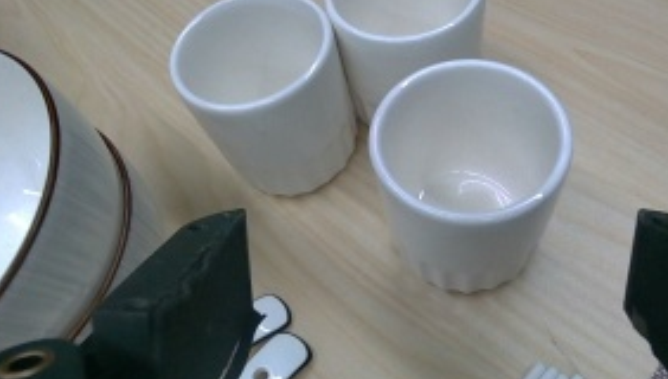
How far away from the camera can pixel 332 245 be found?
0.224m

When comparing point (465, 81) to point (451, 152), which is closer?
point (465, 81)

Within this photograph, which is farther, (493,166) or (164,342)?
(493,166)

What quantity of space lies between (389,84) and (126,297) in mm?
153

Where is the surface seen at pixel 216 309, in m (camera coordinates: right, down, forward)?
(-0.018, 0.019, 0.083)

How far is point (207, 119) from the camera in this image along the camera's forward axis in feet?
0.629

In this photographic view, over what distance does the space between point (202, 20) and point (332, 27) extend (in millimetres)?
53

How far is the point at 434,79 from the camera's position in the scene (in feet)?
0.568

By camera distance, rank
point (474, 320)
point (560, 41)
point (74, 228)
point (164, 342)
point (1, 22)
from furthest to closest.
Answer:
point (1, 22), point (560, 41), point (474, 320), point (74, 228), point (164, 342)

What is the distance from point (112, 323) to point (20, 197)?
14.7 cm

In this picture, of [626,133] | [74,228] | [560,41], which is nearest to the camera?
[74,228]

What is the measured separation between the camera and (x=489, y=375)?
0.602 feet

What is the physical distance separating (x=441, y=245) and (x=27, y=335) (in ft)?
0.384

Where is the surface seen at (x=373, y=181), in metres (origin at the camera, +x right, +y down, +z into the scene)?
(0.019, -0.004, 0.236)

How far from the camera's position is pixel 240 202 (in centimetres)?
24.5

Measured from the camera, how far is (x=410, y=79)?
171mm

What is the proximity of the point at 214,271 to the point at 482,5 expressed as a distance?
156mm

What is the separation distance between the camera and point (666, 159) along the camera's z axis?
21.2cm

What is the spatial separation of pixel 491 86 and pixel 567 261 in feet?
0.266

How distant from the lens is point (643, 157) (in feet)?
0.707

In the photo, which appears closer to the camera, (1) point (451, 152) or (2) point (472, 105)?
(2) point (472, 105)

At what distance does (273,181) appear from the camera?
8.86 inches

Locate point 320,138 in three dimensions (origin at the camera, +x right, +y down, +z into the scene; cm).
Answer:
(-0.5, -2.0, 20.9)
